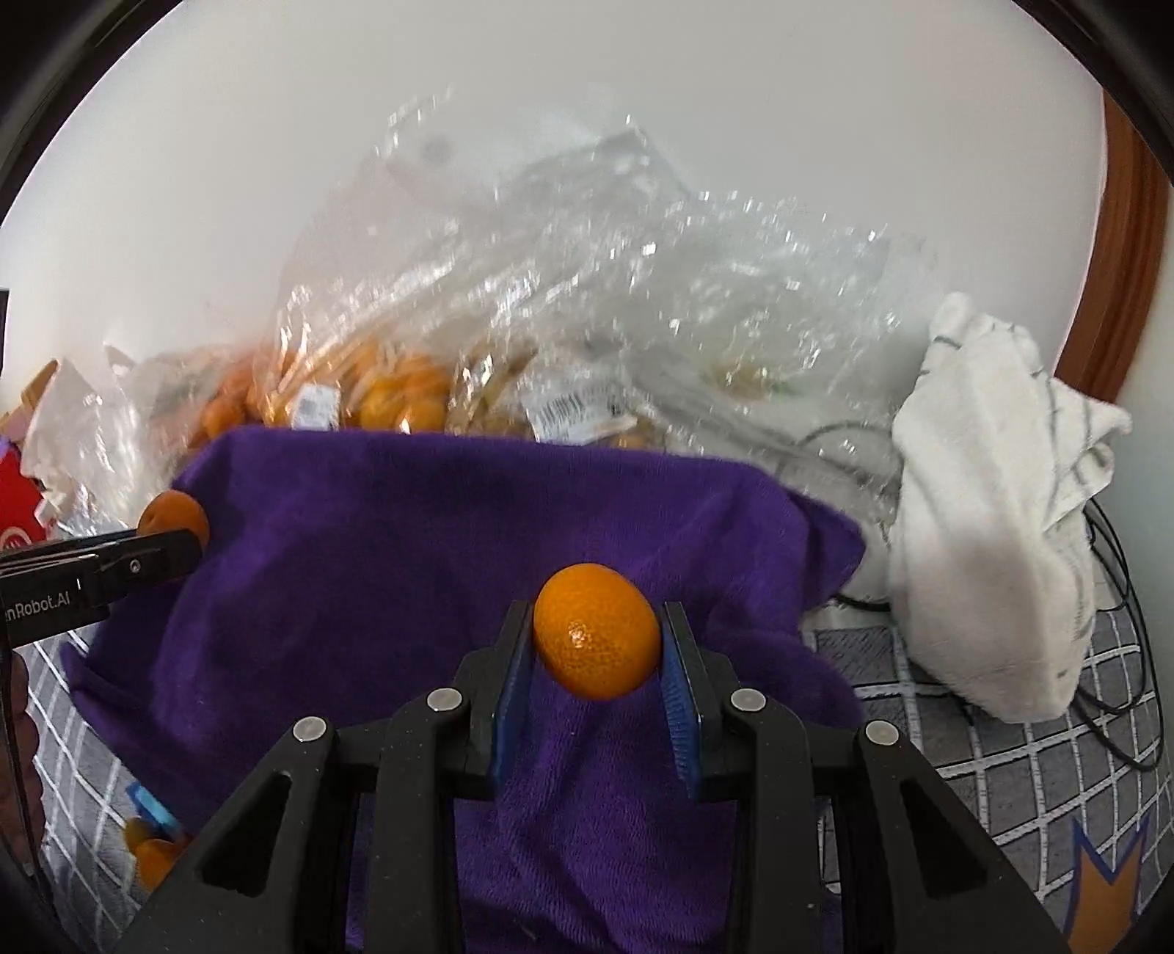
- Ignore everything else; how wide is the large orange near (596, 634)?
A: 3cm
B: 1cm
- A
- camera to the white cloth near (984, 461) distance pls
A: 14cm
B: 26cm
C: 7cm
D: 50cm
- A
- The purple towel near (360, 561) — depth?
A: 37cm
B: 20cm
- B
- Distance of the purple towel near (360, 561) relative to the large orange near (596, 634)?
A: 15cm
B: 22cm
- A
